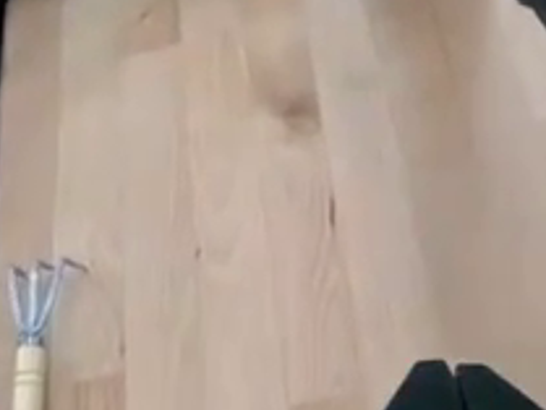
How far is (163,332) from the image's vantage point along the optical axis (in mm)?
521

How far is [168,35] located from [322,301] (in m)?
0.27

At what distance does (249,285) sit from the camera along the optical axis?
1.725 ft

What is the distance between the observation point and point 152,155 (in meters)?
0.60

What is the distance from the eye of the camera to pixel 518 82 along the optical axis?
0.57 meters

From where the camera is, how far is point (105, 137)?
62.0cm

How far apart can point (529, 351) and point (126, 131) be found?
12.63 inches

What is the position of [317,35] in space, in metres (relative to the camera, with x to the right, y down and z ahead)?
(0.035, -0.124, 0.631)

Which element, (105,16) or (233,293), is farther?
(105,16)

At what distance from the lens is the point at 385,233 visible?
52.4 cm

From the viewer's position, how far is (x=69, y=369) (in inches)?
20.57

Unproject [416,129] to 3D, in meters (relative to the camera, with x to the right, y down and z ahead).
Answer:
(0.097, -0.050, 0.563)

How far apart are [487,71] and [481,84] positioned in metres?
0.01

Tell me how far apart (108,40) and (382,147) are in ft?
0.80

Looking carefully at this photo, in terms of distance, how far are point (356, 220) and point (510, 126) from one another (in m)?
0.12

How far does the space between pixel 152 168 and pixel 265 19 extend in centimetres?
14.9

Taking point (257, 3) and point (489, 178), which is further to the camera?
point (257, 3)

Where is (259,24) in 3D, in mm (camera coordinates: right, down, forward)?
(-7, -134, 649)

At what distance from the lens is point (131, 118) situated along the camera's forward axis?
62.4cm

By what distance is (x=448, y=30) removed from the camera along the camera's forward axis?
60.5 cm
